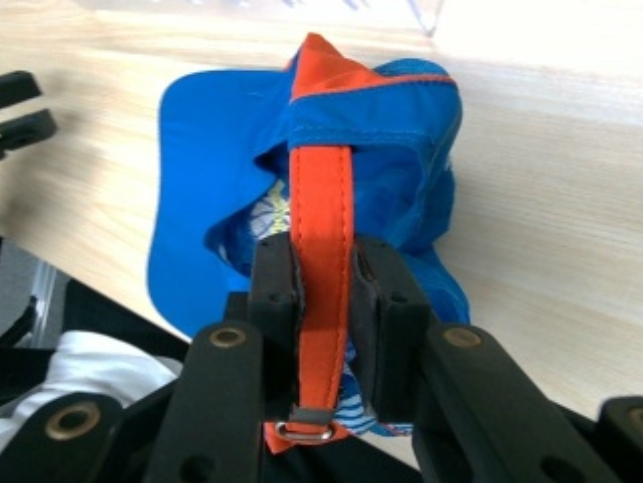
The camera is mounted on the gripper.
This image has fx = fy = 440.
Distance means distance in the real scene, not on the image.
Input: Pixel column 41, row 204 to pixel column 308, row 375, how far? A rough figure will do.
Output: About 382 millimetres.
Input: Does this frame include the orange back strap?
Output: Yes.
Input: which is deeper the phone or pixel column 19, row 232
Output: No phone in view.
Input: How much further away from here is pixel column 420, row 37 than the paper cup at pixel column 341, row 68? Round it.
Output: No paper cup in view.
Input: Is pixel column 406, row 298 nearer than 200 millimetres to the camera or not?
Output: Yes.
